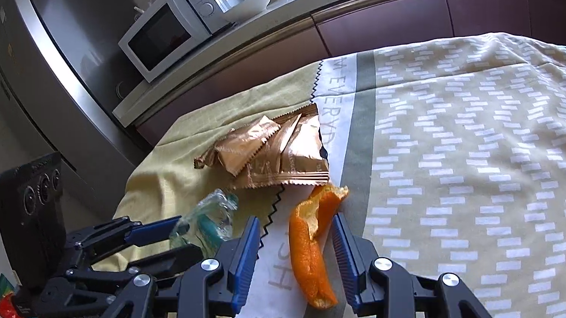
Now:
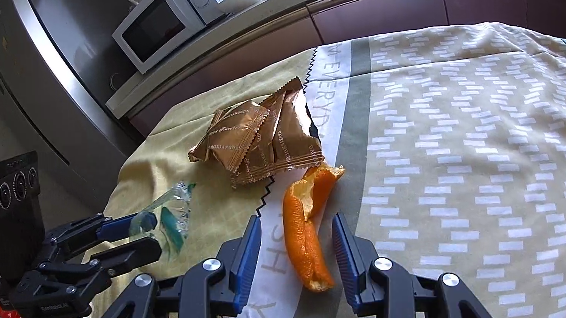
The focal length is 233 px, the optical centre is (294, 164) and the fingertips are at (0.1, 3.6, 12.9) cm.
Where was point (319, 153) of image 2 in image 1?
[325, 173]
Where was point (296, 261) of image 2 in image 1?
[301, 280]
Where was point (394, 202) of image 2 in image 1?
[397, 223]
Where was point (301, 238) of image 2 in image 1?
[307, 259]
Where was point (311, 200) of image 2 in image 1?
[316, 221]
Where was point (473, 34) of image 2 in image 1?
[477, 46]
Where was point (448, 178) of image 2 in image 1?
[450, 199]
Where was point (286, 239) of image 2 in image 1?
[292, 257]
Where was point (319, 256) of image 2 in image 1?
[323, 275]
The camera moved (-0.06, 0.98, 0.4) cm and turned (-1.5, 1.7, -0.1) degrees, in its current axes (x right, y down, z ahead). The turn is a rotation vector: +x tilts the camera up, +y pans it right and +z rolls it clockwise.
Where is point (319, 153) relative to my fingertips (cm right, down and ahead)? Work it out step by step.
In image 1: (325, 173)
Lens distortion: small
With the camera's turn undone = (325, 173) rotated by (1.5, -1.7, 0.1) degrees = (318, 167)
Parallax in y = 167 - 153 = 14 px
Pixels from centre = 167 - 164 = 3 px
Depth = (focal length × move down - pixels from centre × move ahead) / parallax = (233 × 0.98 - 3 × 0.4) / 14 = (228.34 - 1.2) / 14 = 227.14 / 14 = 16.2 cm
Right of the camera = (x - centre x) × depth / focal length = (319 - 294) × 16.2 / 233 = 1.7 cm
Down from the camera = (y - centre y) × depth / focal length = (153 - 164) × 16.2 / 233 = -0.8 cm
From the fingertips = (right, down, depth) - fingertips = (1.7, -0.8, 16.2) - (0.1, 3.6, 12.9) = (1.6, -4.4, 3.3) cm
Between the fingers? no
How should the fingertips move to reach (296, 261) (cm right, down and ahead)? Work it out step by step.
In image 1: (301, 280)
Lens distortion: too large to triangulate
Depth ≈ 11.2 cm
Right of the camera ≈ 0.1 cm
Down from the camera ≈ 5.0 cm
From the fingertips = (right, down, depth) - fingertips = (0.1, 5.0, 11.2) - (0.1, 3.6, 12.9) = (0.0, 1.4, -1.7) cm
Between the fingers? yes
